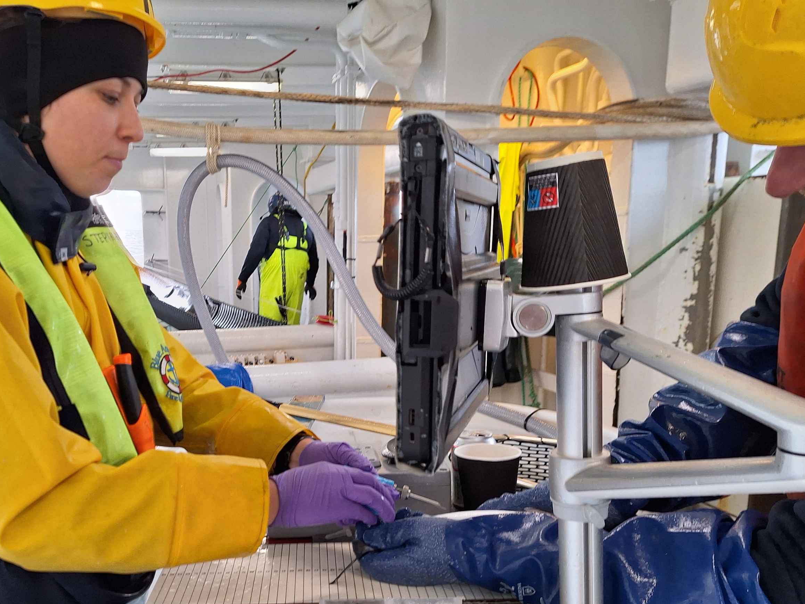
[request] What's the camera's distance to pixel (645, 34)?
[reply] 106.8 in
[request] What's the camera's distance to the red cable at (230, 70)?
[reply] 191.6 in
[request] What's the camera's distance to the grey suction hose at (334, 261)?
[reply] 94.4 in
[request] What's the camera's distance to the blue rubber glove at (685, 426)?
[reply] 63.8 in
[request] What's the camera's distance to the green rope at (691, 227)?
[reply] 106.8 in
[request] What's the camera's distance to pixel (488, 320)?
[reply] 53.1 in
